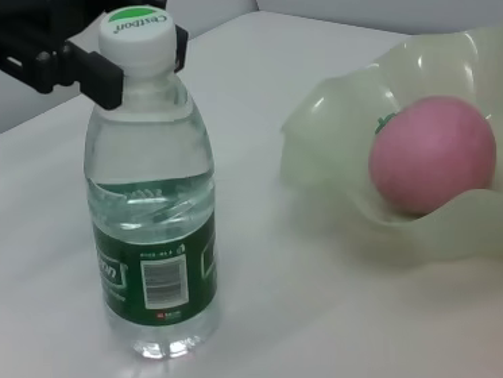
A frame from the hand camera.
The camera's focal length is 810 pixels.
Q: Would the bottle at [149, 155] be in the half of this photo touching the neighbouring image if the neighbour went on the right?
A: No.
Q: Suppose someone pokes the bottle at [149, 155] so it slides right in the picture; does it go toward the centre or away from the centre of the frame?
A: Toward the centre.
